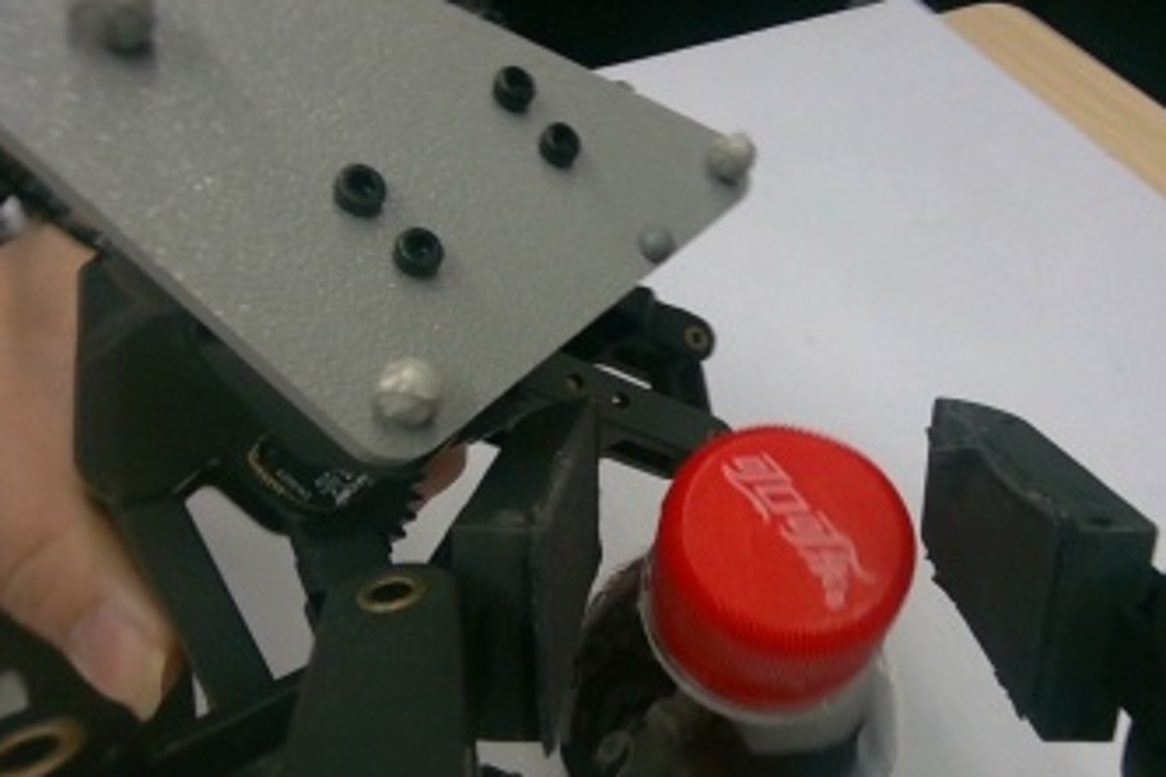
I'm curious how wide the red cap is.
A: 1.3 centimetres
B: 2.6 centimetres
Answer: B
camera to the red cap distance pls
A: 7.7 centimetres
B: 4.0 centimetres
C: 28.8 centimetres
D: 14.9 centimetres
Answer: A
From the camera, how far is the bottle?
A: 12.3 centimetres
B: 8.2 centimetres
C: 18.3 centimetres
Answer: B
